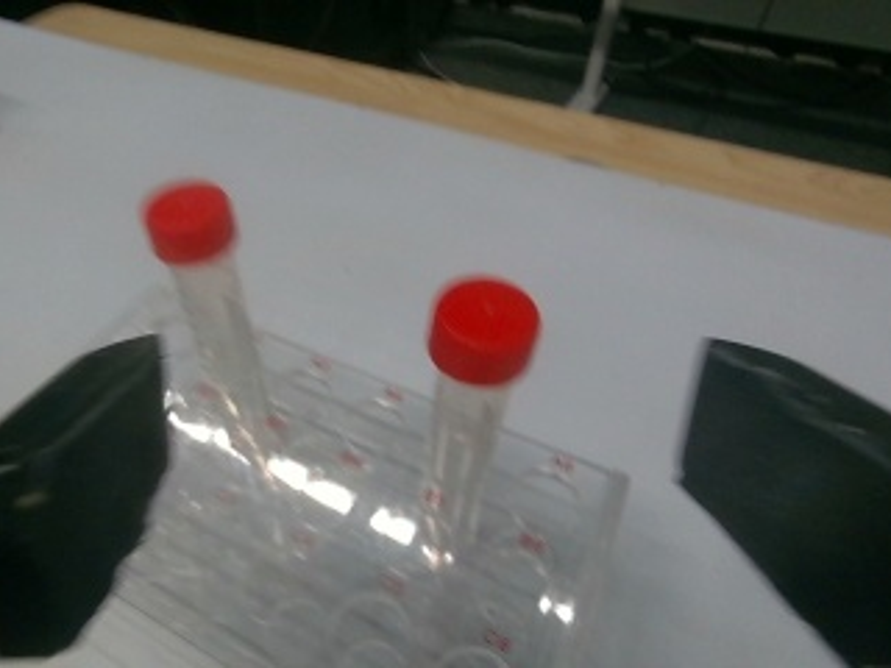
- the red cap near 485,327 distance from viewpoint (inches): 4.4
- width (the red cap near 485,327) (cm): 1.9
